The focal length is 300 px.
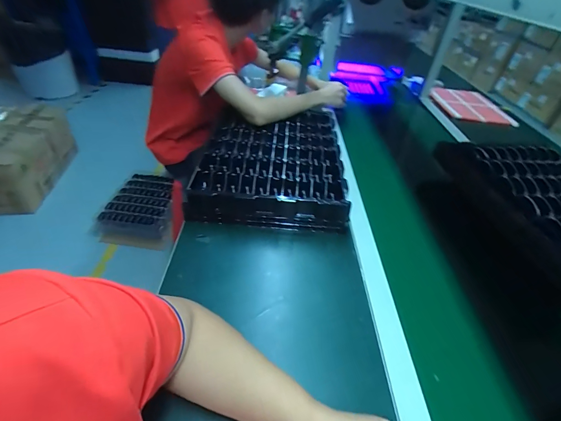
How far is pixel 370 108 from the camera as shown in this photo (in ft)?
4.668

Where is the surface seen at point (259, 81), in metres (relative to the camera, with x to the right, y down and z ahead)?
(-0.083, -0.513, 1.208)

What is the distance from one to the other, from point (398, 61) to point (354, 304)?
1.235 metres

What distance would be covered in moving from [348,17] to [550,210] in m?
0.948

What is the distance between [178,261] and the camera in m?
0.543

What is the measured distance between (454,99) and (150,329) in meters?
1.488

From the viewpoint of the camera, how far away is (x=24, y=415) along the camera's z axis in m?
0.153

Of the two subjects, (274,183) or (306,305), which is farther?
(274,183)

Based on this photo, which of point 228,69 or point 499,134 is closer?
point 228,69

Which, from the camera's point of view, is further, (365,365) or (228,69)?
(228,69)

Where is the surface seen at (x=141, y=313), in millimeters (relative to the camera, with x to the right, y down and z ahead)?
(-122, 90, 264)

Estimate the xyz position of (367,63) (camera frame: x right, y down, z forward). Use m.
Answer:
(0.385, -0.654, 1.347)

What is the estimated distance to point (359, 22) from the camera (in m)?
1.198

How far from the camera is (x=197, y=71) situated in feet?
2.903

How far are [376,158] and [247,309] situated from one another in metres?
1.150

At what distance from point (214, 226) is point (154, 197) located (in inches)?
48.22

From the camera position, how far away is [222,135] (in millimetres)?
813

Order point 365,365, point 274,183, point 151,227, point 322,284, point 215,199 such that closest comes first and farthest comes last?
point 365,365 < point 322,284 < point 215,199 < point 274,183 < point 151,227

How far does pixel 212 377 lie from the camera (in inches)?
13.75

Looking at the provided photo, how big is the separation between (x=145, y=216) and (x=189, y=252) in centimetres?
115.6

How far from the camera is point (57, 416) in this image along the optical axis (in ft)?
0.549

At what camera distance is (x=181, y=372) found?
1.162 feet

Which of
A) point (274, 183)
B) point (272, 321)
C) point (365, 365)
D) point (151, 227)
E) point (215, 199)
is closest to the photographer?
point (365, 365)
